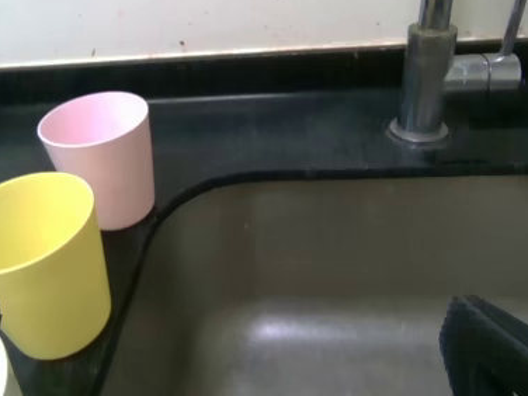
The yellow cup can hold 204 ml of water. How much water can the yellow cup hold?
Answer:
204 ml
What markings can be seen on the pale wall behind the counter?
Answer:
The wall has a few small dark specks on it.
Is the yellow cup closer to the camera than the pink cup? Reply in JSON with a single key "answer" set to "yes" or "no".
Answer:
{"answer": "yes"}
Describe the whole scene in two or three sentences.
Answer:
A metal sink basin is set into a black countertop, with a silver faucet behind it on the right. A pink cup and a yellow cup stand on the counter to the left, with part of another pale object at the left edge. A dark object, possibly part of the gripper, shows at the lower right.
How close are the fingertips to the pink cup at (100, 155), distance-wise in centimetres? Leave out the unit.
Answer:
20.5
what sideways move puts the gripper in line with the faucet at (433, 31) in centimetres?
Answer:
14.3 right
